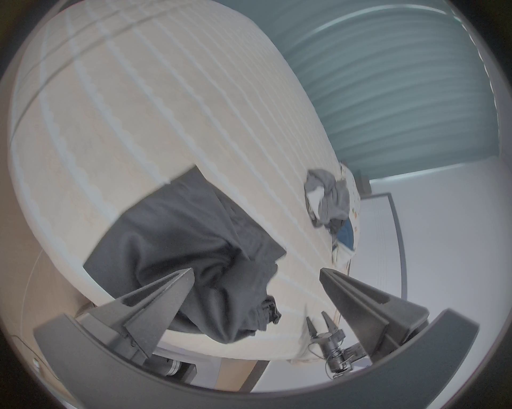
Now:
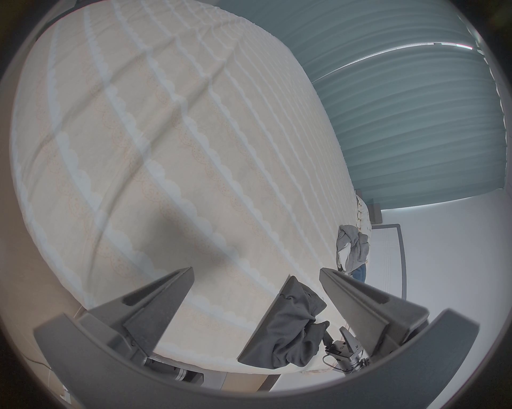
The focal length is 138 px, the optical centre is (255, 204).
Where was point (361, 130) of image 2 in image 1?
[338, 96]
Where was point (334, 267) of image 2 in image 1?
[303, 213]
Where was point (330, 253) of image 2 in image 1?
[291, 189]
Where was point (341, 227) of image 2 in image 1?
[310, 170]
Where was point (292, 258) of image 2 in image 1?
[200, 150]
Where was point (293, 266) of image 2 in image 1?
[202, 162]
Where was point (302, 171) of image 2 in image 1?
[233, 84]
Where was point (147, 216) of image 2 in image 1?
out of view
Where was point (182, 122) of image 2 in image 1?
out of view
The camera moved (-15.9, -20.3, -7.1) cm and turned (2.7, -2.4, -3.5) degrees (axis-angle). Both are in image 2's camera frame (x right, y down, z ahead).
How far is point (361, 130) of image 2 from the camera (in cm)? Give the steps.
Match in image 1: (338, 96)
Lens distortion: too large to triangulate
Depth ≈ 106.0 cm
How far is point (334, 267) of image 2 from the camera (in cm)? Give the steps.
Match in image 1: (303, 213)
Lens distortion: too large to triangulate
Depth ≈ 50.1 cm
